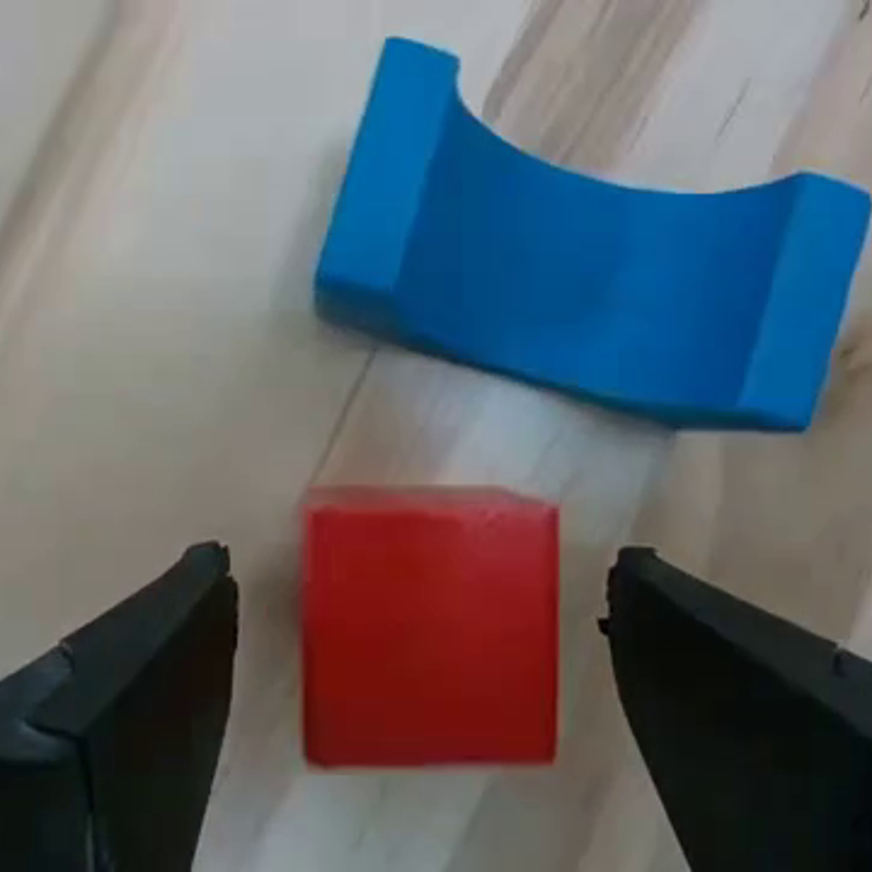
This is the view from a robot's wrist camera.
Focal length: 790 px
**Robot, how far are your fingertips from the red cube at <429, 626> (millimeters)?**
Approx. 24 millimeters.

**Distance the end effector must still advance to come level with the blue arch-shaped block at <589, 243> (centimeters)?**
Approx. 0.7 centimeters.

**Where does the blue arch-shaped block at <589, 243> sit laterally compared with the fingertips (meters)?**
Right: 0.020 meters.

